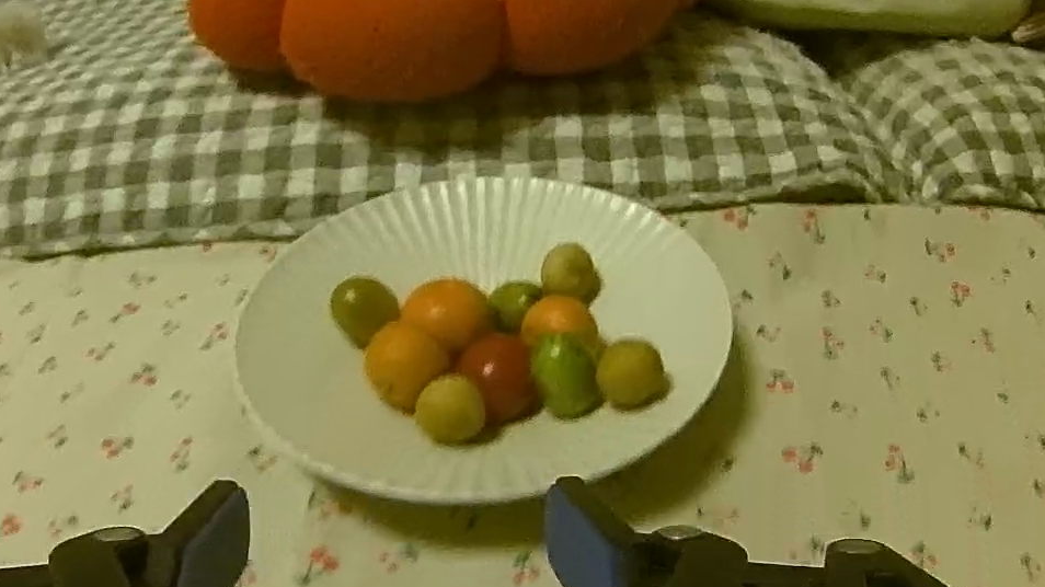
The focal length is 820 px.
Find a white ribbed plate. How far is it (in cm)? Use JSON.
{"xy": [492, 228], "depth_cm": 41.5}
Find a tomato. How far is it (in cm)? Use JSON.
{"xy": [497, 361], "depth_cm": 32.8}
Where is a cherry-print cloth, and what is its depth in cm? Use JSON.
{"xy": [942, 386], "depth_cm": 31.3}
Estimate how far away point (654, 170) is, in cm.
43.7
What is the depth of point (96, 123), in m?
0.514
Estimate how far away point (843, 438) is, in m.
0.303
